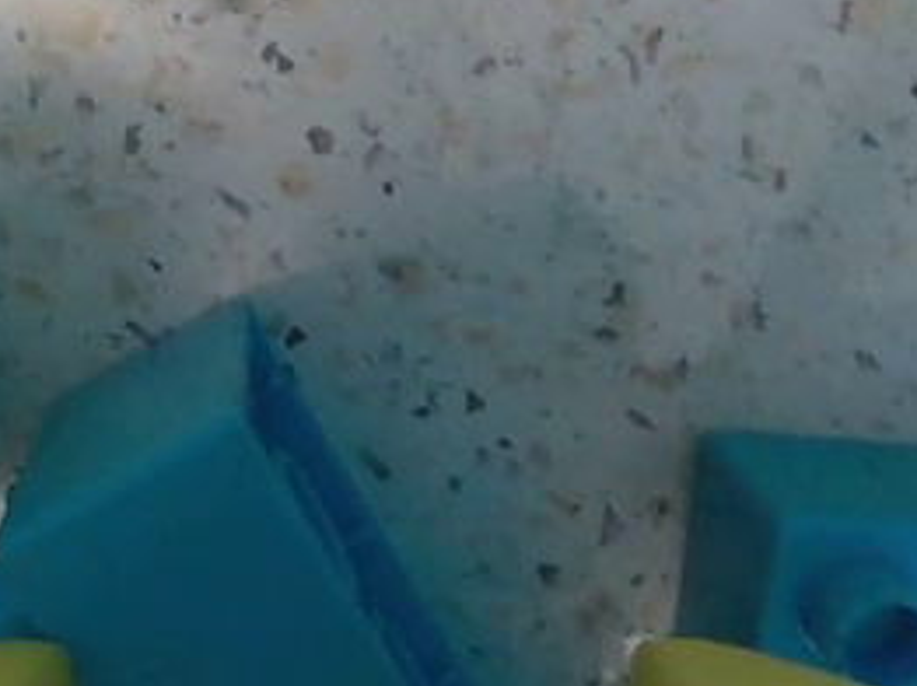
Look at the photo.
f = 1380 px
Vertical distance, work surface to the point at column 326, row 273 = 0.000 m
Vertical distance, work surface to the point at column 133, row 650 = 0.031 m
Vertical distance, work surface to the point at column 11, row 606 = 0.031 m
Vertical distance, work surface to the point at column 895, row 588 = 0.023 m
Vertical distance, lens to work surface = 0.116 m
